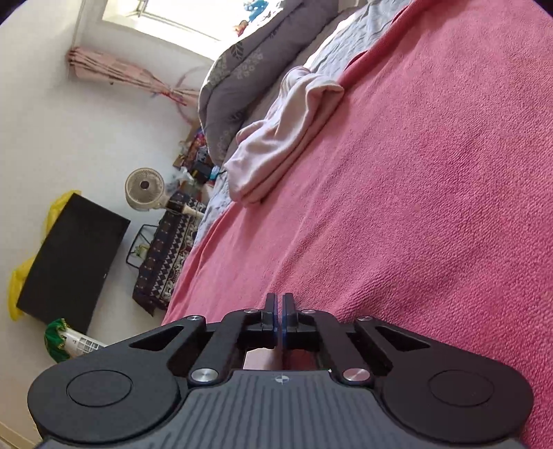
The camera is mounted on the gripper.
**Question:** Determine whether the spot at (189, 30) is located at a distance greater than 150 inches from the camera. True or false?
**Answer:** false

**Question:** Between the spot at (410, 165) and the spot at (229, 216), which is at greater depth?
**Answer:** The more distant is the spot at (229, 216).

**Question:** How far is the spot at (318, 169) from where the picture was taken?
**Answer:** Estimated at 8.9 inches.

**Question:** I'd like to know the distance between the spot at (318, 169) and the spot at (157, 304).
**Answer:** About 57.8 inches apart.

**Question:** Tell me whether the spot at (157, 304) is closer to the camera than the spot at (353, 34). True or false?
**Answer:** false

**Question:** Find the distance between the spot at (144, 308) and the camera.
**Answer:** That's 57.6 inches.

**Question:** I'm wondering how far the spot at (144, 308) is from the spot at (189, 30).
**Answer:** About 116.5 inches apart.

